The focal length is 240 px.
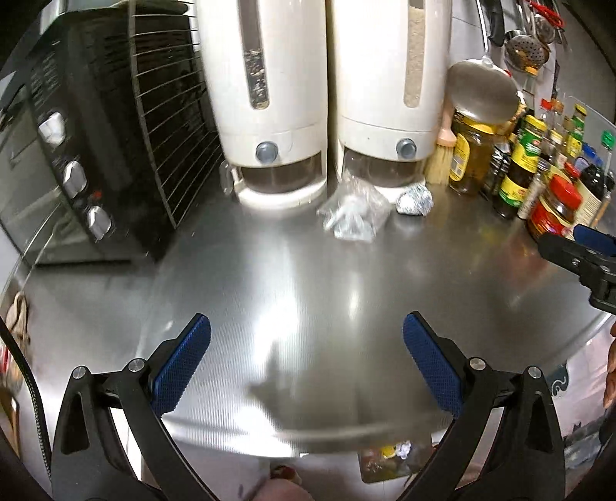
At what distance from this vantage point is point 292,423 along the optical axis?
152 millimetres

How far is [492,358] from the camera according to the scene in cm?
16.5

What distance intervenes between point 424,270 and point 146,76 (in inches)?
15.70

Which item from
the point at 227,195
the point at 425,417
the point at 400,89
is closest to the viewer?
the point at 425,417

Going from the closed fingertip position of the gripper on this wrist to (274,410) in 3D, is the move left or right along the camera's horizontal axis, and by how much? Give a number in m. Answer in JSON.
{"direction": "left", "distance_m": 0.028}

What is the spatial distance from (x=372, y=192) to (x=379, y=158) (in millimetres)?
53

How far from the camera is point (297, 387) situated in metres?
0.175

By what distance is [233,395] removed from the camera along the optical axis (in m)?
0.169

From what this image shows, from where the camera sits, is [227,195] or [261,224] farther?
[227,195]

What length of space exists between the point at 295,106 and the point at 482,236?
31.0 cm

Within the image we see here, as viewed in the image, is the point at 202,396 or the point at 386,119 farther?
the point at 386,119

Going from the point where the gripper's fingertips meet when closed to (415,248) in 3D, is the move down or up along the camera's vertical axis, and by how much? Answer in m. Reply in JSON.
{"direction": "up", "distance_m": 0.035}

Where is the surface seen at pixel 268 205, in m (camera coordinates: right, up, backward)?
(-0.057, 0.062, -0.332)

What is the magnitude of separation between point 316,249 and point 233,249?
104mm

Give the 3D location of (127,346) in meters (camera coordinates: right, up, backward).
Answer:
(-0.205, -0.111, -0.194)

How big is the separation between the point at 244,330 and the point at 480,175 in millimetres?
423

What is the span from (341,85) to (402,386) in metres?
0.343

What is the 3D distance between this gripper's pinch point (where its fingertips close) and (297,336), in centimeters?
9.0

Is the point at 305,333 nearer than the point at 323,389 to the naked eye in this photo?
No

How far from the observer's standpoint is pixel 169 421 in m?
0.145

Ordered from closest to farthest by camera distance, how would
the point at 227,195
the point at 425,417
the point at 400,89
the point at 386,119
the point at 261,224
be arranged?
1. the point at 425,417
2. the point at 400,89
3. the point at 386,119
4. the point at 261,224
5. the point at 227,195

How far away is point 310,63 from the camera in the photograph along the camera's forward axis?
20.8 cm

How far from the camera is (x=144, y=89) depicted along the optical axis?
174 mm

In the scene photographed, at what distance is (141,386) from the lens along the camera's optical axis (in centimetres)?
5.4

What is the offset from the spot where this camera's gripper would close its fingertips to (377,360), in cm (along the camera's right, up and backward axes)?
(6.1, -6.3, -5.5)

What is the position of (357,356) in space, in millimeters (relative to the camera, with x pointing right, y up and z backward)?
(43, -95, -191)

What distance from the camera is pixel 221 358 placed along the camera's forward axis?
7.57 inches
